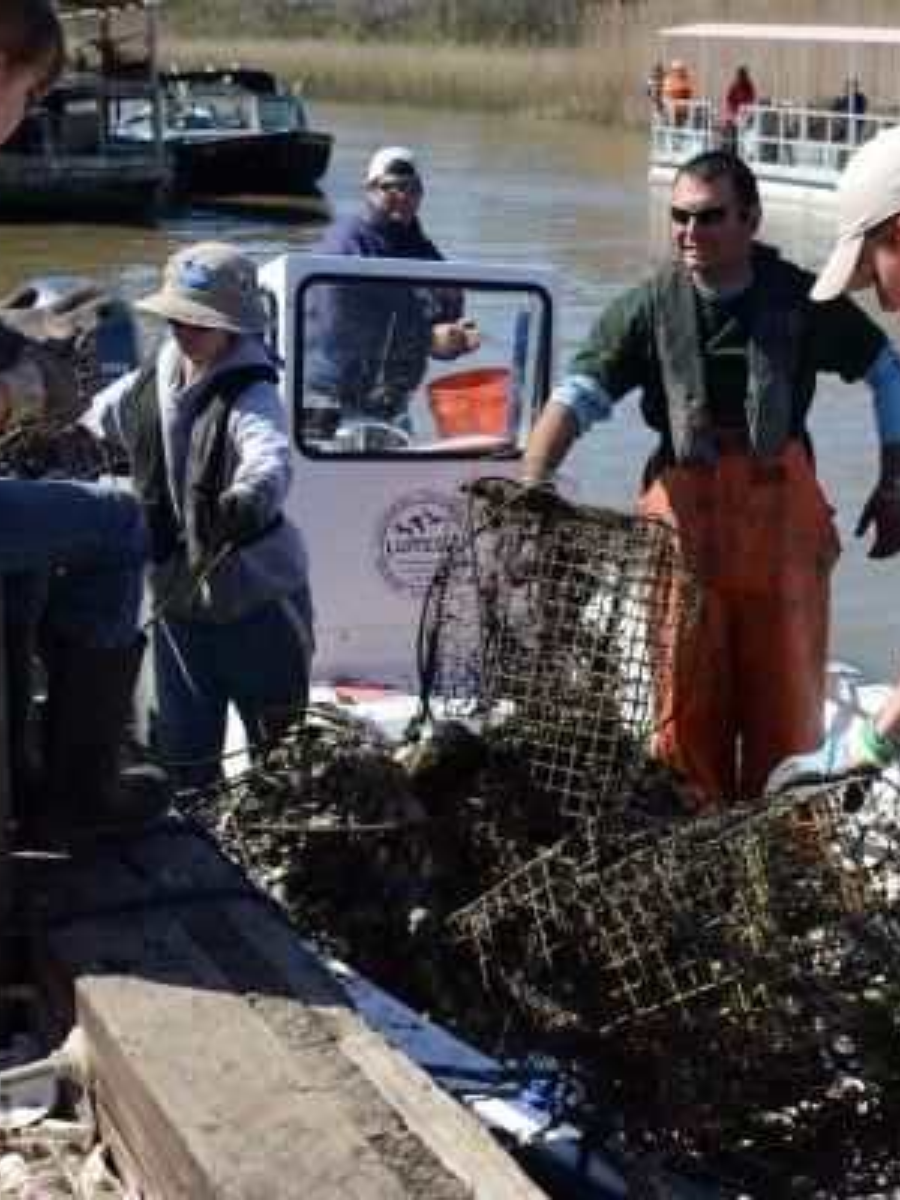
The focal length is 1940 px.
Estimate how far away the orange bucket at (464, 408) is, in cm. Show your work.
Endpoints: (428, 403), (511, 403)
Physical size: about 26.2 cm
Apparent size = 511 - 428 = 83 px
Depth = focal length * physical size / apparent size = 1940 * 26.2 / 83 = 612.4 cm
